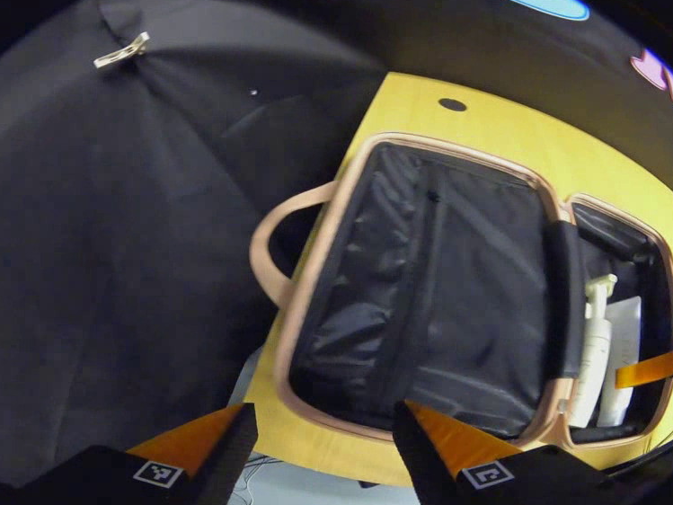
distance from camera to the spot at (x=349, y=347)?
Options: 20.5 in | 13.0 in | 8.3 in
8.3 in
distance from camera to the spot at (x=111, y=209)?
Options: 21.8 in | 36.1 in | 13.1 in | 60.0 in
13.1 in
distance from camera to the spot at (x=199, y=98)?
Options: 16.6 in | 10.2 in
16.6 in
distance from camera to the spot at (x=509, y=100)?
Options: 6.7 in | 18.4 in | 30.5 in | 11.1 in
18.4 in
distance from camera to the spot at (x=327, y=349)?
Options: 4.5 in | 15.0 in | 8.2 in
8.2 in
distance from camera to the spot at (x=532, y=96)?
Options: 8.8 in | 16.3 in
16.3 in
